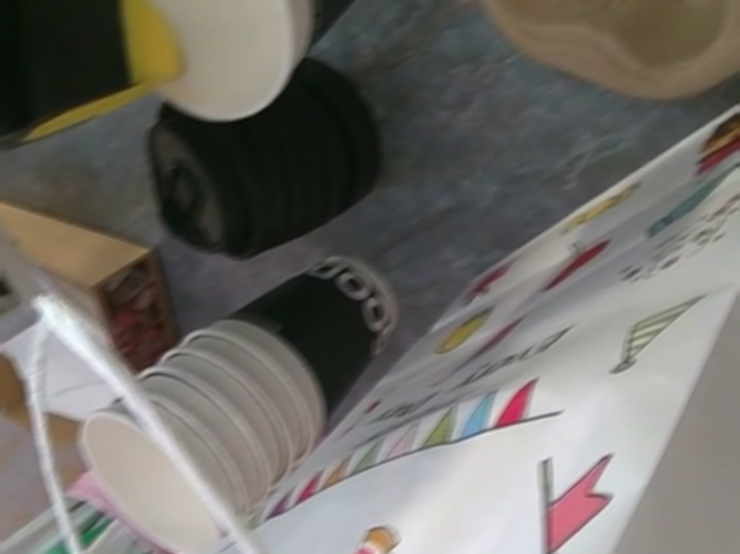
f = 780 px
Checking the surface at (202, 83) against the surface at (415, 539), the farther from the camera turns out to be the surface at (202, 83).
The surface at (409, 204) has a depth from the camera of 426 millimetres.
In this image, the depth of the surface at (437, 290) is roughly 445 millimetres.
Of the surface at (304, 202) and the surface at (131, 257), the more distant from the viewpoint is the surface at (131, 257).
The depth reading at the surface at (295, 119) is 378 millimetres.
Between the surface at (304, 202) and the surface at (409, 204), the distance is 68 millimetres.
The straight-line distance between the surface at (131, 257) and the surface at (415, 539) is 460 millimetres.
